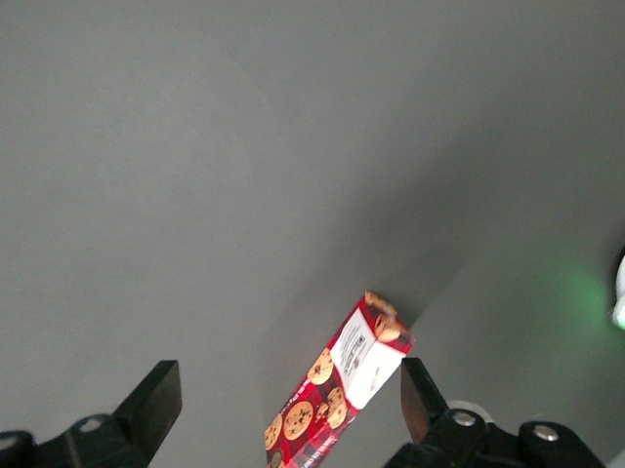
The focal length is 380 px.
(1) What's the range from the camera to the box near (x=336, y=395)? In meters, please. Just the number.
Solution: 0.408
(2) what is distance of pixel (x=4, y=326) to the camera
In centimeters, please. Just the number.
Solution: 44.6
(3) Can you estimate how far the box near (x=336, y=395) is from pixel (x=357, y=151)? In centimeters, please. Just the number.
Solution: 26.9
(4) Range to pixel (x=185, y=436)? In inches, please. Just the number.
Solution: 20.1
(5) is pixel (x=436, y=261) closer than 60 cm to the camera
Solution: yep
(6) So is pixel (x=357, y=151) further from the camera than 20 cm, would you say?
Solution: yep
